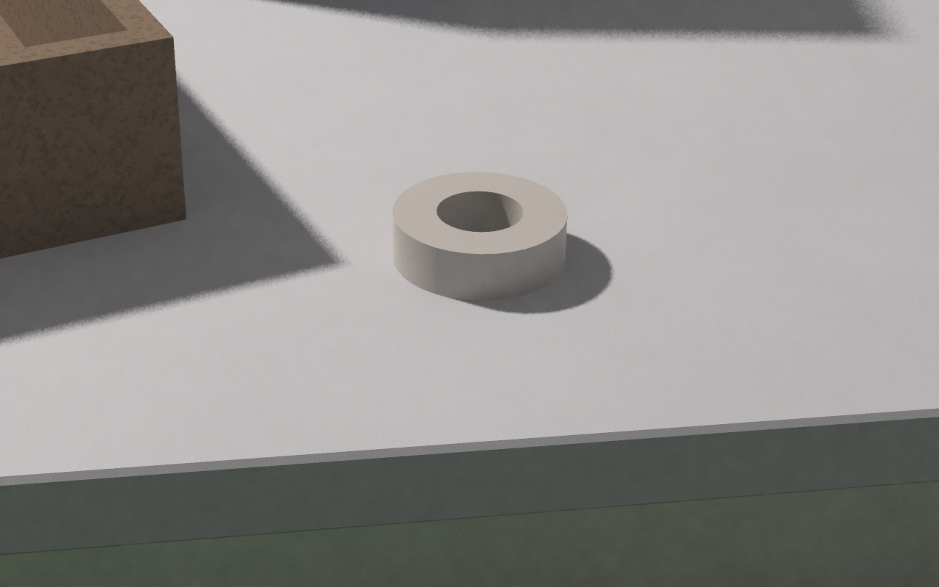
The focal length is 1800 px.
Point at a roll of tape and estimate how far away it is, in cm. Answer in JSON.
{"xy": [479, 254], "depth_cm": 63.3}
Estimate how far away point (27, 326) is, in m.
0.62
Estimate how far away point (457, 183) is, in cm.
67.9
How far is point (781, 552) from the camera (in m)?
1.78
